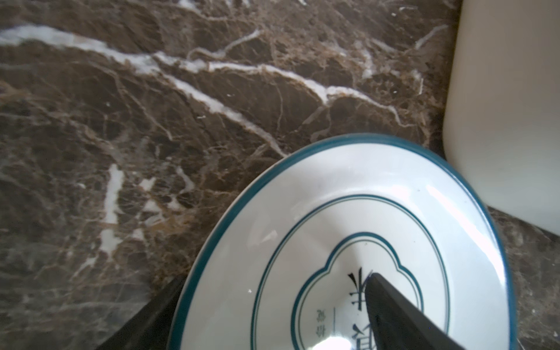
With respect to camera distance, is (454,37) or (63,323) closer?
(63,323)

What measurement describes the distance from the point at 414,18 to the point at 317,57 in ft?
0.299

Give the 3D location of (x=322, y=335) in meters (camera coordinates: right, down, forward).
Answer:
(0.021, 0.072, 0.095)

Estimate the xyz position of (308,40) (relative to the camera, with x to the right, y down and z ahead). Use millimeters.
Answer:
(19, -80, 126)

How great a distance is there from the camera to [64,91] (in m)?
0.092

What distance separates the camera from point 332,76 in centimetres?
12.8

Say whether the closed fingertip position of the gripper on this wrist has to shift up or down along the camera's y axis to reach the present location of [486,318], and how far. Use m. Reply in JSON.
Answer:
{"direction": "down", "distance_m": 0.028}

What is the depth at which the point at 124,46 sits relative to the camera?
0.100 meters

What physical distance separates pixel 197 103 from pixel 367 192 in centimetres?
9.9

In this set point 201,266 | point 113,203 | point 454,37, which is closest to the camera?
point 201,266

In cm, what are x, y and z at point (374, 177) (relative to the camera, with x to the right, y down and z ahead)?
(4.7, 0.2, 9.7)

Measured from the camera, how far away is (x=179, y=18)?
107 millimetres

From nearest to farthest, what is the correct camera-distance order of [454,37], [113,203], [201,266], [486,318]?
1. [201,266]
2. [113,203]
3. [486,318]
4. [454,37]

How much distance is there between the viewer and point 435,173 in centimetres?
10.3

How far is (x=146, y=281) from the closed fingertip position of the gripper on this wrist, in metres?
0.063

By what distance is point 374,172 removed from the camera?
0.317ft

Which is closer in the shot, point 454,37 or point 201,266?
point 201,266

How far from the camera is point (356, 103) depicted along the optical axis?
132 mm

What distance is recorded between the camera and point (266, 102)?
11.6 centimetres

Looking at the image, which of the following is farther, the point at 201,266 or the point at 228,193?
the point at 228,193

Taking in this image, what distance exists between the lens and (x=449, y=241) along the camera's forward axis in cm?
10.9

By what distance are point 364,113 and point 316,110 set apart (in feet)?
0.115

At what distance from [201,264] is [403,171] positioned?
101mm

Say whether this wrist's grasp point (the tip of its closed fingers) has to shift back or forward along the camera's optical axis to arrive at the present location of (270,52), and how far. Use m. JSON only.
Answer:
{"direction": "forward", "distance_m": 0.025}

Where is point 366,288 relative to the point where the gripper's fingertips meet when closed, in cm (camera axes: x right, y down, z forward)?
(4.4, 0.2, 0.3)

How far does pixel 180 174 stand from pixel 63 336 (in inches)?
3.19

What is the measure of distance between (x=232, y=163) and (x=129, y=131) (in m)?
0.052
